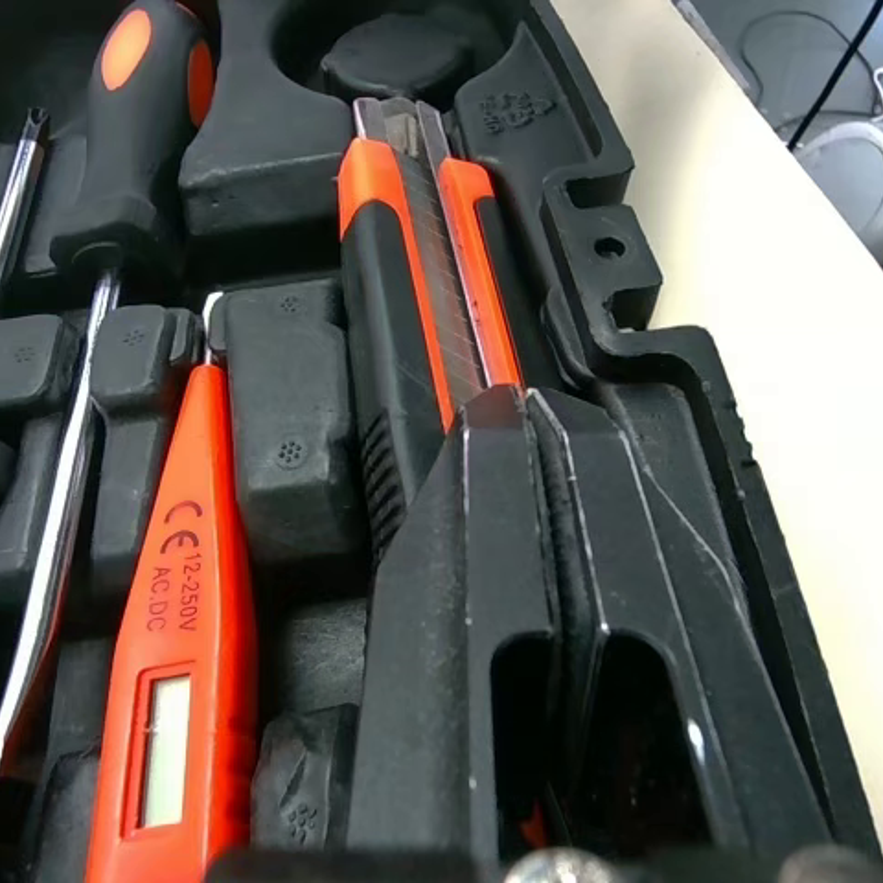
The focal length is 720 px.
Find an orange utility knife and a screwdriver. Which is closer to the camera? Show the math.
Orange utility knife: at (429, 326), depth ≈ 11.7 cm
Screwdriver: at (179, 725), depth ≈ 9.0 cm
Compare the depths: 9.0 < 11.7
Closer to the camera: screwdriver
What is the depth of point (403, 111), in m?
0.154
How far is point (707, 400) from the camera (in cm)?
10.5
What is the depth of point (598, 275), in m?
0.118
